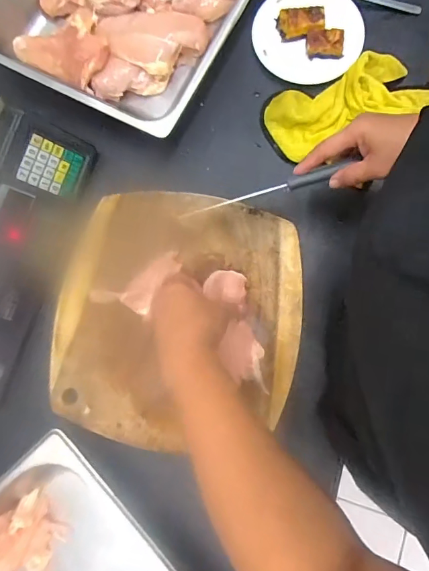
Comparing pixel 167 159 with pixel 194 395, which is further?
pixel 167 159

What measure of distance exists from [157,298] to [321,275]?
0.210 meters

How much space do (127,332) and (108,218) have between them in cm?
13.9

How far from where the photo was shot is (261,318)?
509 millimetres

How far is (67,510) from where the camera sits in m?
0.537

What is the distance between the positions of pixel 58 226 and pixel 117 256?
0.081 metres

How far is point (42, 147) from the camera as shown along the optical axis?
507 mm

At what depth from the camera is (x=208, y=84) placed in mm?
557

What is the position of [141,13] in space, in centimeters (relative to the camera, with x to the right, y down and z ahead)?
(-9.7, -36.5, 54.0)

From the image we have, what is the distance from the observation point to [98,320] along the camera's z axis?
52.3 centimetres

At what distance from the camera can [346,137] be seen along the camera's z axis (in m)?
0.400

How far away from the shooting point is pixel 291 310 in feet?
1.663

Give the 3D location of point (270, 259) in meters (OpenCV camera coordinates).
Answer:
(0.068, -0.033, 0.512)

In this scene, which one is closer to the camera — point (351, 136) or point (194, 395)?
point (194, 395)

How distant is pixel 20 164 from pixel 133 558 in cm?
47.1

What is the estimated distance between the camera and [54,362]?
1.735ft

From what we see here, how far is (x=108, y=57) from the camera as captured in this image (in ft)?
1.754

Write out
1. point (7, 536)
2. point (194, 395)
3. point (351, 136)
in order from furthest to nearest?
1. point (7, 536)
2. point (351, 136)
3. point (194, 395)

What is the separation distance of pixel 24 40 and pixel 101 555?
2.160ft

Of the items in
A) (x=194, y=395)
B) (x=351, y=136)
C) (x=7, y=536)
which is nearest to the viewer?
(x=194, y=395)

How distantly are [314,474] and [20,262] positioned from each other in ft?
1.378

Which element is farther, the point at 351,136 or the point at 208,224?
the point at 208,224

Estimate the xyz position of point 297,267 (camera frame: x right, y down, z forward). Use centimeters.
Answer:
(10.2, -2.3, 51.2)
